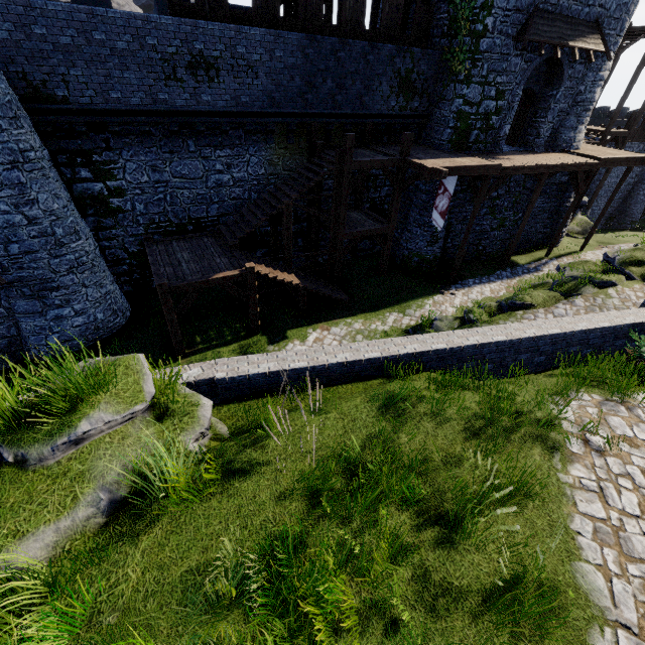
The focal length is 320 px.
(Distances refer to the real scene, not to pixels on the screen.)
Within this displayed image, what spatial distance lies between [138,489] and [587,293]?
658 inches

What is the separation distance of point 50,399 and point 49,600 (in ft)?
6.70

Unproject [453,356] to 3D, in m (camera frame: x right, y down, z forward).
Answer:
(2.84, 0.73, 7.01)

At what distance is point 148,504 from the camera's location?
3.91 metres

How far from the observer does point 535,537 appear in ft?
13.0

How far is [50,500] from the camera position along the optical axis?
354 centimetres

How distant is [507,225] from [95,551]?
23.7 metres

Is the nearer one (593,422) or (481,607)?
(481,607)

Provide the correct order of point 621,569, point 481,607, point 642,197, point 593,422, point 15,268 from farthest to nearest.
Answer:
1. point 642,197
2. point 15,268
3. point 593,422
4. point 621,569
5. point 481,607

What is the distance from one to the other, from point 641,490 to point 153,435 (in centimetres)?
682

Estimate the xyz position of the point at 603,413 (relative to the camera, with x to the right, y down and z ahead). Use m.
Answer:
(4.90, 1.59, 5.63)

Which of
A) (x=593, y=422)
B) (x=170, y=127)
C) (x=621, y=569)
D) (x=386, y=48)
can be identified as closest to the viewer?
(x=621, y=569)

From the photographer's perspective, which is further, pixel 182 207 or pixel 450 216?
pixel 450 216

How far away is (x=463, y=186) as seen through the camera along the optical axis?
17578 mm

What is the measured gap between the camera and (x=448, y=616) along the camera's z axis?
3303 millimetres

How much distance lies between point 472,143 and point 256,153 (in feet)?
36.6

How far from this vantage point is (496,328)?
24.4 ft

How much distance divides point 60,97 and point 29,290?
21.0ft

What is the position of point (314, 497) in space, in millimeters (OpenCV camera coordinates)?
(-99, 2285, 4215)

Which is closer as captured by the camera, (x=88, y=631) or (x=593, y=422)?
(x=88, y=631)

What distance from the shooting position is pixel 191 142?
1320cm

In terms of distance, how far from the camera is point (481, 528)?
399 cm

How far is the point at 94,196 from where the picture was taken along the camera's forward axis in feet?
41.4
